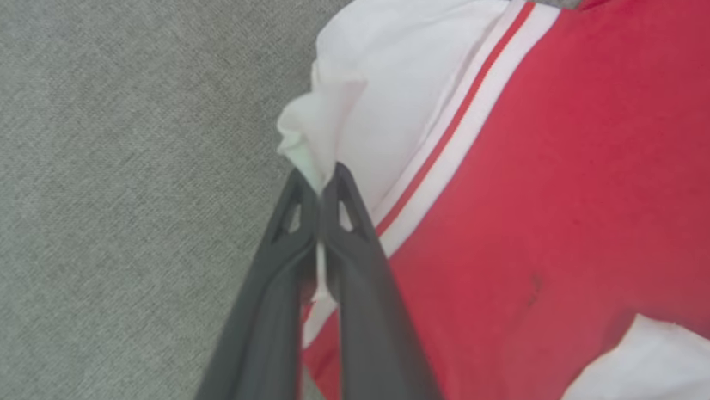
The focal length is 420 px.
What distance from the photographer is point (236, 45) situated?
16.6 cm

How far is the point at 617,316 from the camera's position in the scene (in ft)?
0.61

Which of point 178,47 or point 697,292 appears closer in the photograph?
point 178,47

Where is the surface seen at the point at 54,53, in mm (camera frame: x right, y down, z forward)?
(-127, -61, 164)

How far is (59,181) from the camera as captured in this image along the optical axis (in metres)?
0.17

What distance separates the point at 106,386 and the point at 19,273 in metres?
0.06

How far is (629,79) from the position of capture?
0.18 m

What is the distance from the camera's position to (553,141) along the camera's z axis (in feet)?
0.58

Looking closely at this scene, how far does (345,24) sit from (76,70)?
0.12 metres

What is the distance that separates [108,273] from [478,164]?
0.522 feet

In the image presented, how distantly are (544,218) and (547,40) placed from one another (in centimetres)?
7.6

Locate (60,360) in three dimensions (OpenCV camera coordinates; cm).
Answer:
(-12.1, 6.6, 17.4)

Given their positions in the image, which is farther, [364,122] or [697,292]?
[697,292]

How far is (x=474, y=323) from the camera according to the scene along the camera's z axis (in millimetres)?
180

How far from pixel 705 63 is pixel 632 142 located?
52 millimetres

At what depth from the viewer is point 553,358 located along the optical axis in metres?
0.19

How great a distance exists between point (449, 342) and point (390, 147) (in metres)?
0.08

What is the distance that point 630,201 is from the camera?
18.3cm

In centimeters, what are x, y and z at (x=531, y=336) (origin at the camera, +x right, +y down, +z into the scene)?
(7.4, 5.7, 18.4)

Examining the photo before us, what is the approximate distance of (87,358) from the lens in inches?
6.89
